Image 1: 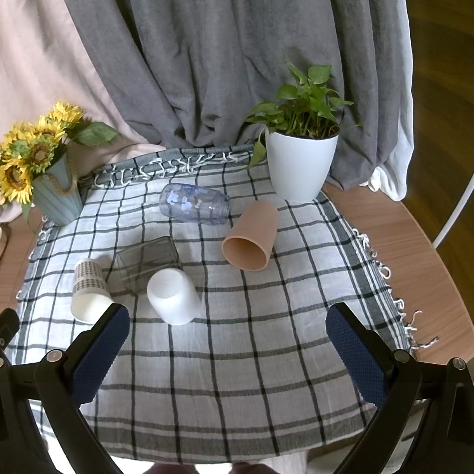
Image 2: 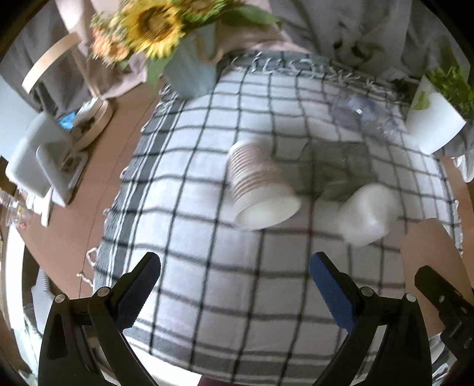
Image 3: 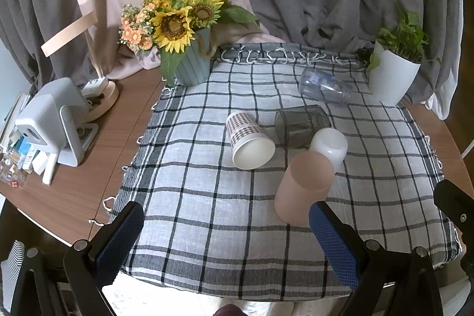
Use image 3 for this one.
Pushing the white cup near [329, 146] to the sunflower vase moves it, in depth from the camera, farther
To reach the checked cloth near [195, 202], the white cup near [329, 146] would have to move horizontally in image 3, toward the left.
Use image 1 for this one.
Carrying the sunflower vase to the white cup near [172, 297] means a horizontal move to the right in the frame.
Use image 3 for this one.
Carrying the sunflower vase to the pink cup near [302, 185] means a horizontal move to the right in the frame.
